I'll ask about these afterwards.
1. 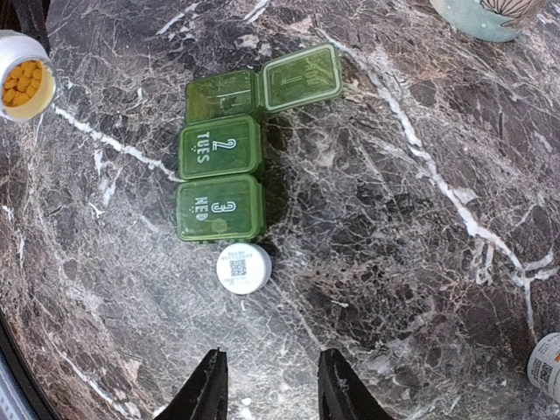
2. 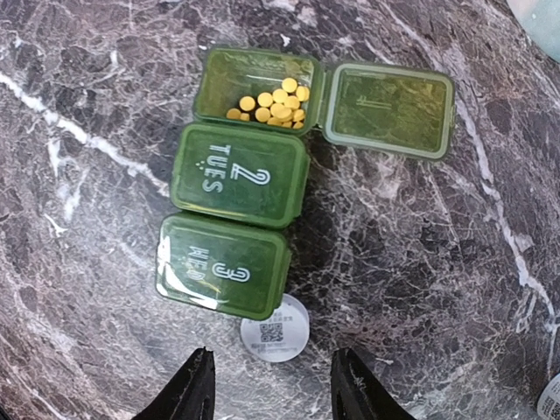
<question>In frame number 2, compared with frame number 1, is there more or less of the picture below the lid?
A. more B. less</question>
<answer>B</answer>
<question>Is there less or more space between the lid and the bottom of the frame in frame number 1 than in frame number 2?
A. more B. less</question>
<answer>A</answer>
